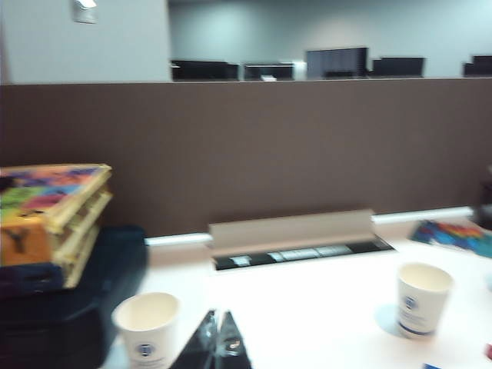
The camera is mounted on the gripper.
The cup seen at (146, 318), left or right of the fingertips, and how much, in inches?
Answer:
With respect to the gripper tips, the lateral displacement of the cup seen at (146, 318) is 4.9 in to the left.
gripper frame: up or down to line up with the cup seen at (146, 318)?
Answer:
In the gripper frame, the vertical direction toward the cup seen at (146, 318) is down.
